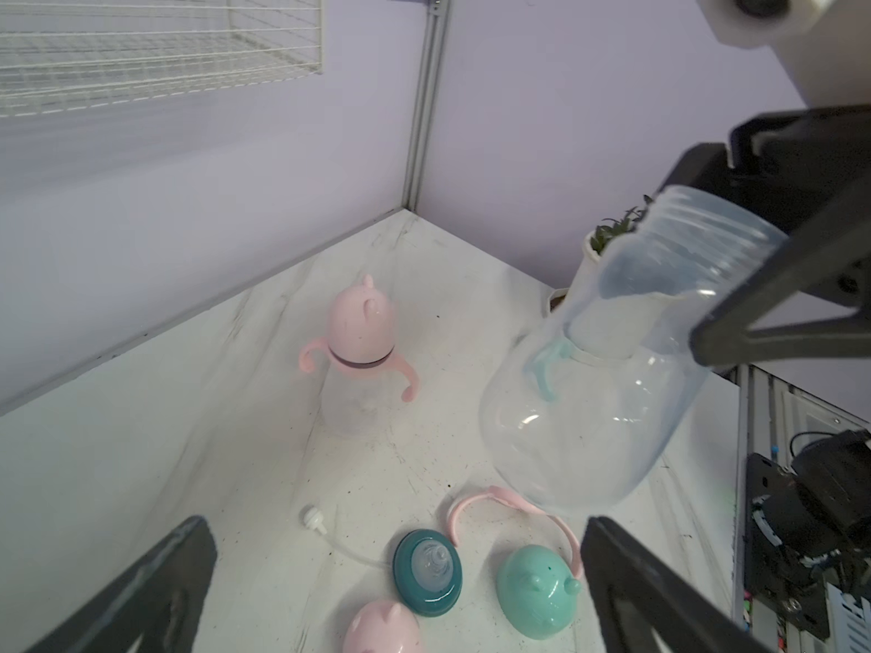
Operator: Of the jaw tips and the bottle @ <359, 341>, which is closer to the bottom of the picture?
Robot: The jaw tips are nearer the bottom of the picture than the bottle @ <359, 341>.
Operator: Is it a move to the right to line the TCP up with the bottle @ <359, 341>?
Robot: no
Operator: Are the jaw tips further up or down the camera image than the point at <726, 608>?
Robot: In the camera image, the jaw tips appear further up.
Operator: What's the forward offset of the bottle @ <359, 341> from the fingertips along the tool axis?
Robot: Roughly 23.7 centimetres ahead of the tips.
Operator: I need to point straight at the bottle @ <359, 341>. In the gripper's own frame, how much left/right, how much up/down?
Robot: It's 4.1 centimetres to the left and 7.8 centimetres down.
